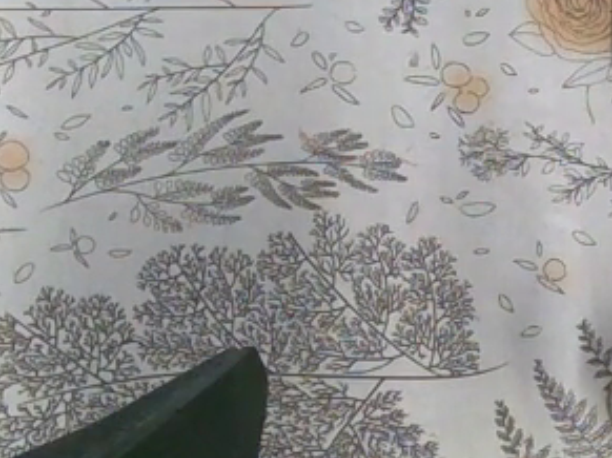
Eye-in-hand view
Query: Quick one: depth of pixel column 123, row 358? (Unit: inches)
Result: 11.9 inches.
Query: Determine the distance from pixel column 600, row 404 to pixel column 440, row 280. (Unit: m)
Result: 0.065 metres.
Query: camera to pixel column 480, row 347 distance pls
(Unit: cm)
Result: 28.5 centimetres.
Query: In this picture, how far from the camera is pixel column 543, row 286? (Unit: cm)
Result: 28.5 centimetres.
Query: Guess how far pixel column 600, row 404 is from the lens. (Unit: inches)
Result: 10.9 inches.
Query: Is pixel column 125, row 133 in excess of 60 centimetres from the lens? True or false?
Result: False.
